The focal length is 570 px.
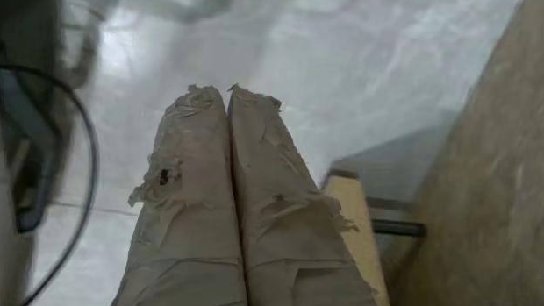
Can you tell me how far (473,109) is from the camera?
72.2cm

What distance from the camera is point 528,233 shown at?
605 millimetres

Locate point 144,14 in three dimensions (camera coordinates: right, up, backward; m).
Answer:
(-0.144, 0.156, -0.619)

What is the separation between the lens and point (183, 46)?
64.9 cm

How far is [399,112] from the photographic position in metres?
0.722

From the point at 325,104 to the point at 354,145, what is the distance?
0.077 meters

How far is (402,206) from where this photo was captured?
828 millimetres

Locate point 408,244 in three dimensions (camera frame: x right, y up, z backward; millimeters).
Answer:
(185, -127, -837)

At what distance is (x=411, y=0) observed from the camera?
2.049 ft

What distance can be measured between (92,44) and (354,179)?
391 mm

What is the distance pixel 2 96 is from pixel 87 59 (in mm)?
211

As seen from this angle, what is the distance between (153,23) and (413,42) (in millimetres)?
290

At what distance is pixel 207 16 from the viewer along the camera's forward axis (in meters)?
0.624

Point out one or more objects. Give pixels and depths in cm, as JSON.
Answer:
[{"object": "pale tiled floor", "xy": [314, 60], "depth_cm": 66.8}]

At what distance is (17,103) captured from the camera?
18.66 inches
